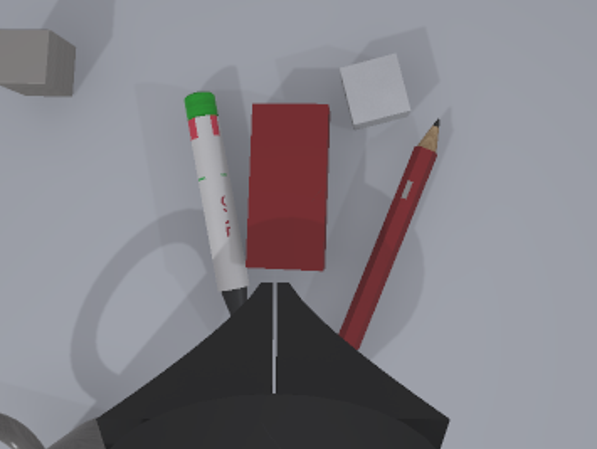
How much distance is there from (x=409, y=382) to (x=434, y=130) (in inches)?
4.49

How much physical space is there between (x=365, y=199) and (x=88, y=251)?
138mm

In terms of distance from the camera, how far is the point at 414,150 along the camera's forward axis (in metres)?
0.244

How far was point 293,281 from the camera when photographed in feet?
0.838

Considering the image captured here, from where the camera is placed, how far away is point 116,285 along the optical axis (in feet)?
0.866

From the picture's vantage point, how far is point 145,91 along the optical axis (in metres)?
0.263

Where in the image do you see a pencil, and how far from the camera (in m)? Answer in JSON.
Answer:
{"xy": [390, 239], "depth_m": 0.241}

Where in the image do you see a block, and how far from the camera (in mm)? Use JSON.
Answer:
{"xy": [288, 187], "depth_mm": 238}

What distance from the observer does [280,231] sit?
0.781ft

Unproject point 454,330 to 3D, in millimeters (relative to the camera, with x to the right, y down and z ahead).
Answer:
(70, 47, 248)

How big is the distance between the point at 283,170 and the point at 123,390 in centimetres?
13.2

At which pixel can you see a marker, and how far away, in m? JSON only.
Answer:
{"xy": [217, 199], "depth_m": 0.244}

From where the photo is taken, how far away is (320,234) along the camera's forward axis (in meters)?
0.236

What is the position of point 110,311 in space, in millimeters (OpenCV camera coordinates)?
(-92, 43, 264)

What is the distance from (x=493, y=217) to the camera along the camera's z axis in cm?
24.7

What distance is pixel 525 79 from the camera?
0.246m
